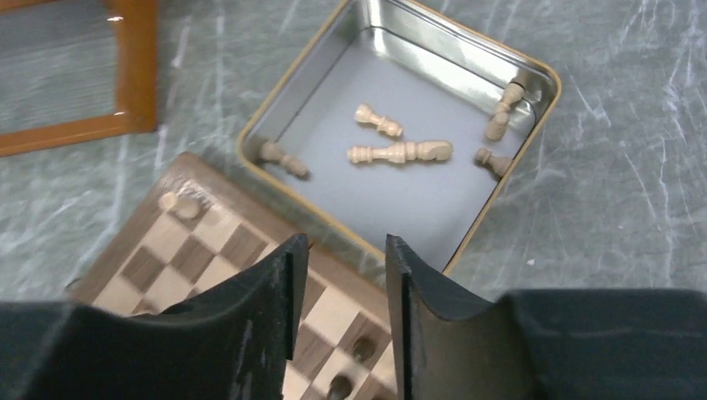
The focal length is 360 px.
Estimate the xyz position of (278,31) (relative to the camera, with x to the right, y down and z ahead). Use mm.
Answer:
(-81, -167, 360)

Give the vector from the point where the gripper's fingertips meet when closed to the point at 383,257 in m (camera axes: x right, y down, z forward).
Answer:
(0.021, 0.021, 0.098)

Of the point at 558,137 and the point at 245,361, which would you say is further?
the point at 558,137

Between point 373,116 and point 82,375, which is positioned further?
point 373,116

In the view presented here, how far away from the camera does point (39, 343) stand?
32mm

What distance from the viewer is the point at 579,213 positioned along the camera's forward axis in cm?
28.8

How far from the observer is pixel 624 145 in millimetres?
296

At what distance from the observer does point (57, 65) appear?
1.242 ft

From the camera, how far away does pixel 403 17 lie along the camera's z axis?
30.9cm

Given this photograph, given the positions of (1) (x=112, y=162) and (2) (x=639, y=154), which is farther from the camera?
(1) (x=112, y=162)

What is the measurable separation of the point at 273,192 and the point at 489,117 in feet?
0.65

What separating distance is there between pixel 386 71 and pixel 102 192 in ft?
0.95

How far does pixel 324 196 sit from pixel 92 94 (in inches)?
10.61

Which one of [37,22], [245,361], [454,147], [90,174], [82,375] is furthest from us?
[37,22]

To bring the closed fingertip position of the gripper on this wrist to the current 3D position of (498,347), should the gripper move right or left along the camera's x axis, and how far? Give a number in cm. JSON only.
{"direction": "right", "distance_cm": 2.0}

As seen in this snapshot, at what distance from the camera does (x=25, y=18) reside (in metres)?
0.40

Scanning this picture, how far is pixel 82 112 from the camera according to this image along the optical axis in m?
0.36

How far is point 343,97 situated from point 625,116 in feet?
0.79

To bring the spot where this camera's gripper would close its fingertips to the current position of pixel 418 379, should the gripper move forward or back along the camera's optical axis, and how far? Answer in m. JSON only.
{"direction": "back", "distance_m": 0.080}

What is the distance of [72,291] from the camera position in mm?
294

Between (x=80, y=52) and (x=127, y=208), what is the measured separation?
0.19 m

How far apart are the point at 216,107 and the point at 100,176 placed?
5.09 inches

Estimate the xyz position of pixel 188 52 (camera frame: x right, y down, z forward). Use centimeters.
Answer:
(-17.5, -14.8, 36.6)

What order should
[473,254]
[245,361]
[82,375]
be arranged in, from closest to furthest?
[82,375], [245,361], [473,254]

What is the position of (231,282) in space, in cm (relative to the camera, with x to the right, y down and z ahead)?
(-3.5, 2.3, 9.7)

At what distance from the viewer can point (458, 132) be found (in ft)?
1.03

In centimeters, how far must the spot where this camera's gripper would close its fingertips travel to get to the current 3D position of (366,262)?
15.2
